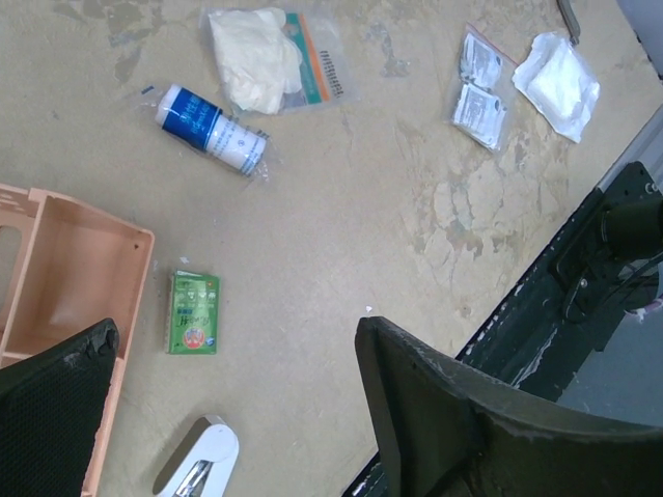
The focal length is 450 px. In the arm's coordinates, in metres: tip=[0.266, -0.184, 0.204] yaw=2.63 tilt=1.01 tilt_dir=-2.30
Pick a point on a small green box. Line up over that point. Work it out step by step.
Small green box: at (193, 310)
Going straight down, the gripper lands at: (175, 320)
Offset right in the picture ≈ 0.013 m
Offset up in the picture ≈ 0.007 m
Picture right, in the arm's axes = (cos(yaw), sin(yaw)) = (cos(2.63), sin(2.63)) = (-0.872, 0.490)
Picture up, in the arm's axes = (-sin(yaw), cos(yaw)) = (-0.490, -0.872)
Move = offset right × picture right + offset up × picture up = 0.013 × (-0.872, 0.490) + 0.007 × (-0.490, -0.872) = (-0.015, 0.000) m
Goal = tip + move = (0.266, -0.184) + (-0.015, 0.000) = (0.251, -0.184) m
Distance to move = √((-0.015)² + 0.000²) = 0.015 m
Lined up before moving (within 0.02 m)? 0.015 < 0.02, so yes
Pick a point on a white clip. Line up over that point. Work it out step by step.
White clip: at (205, 454)
Going straight down, the gripper lands at: (175, 320)
Offset right in the picture ≈ 0.024 m
Offset up in the picture ≈ -0.091 m
Picture right, in the arm's axes = (cos(yaw), sin(yaw)) = (cos(2.63), sin(2.63)) = (-0.872, 0.490)
Picture up, in the arm's axes = (-sin(yaw), cos(yaw)) = (-0.490, -0.872)
Move = offset right × picture right + offset up × picture up = 0.024 × (-0.872, 0.490) + (-0.091) × (-0.490, -0.872) = (0.024, 0.091) m
Goal = tip + move = (0.266, -0.184) + (0.024, 0.091) = (0.290, -0.093) m
Distance to move = √(0.024² + 0.091²) = 0.094 m
Lined up before moving (within 0.02 m)? 0.094 ≥ 0.02, so no
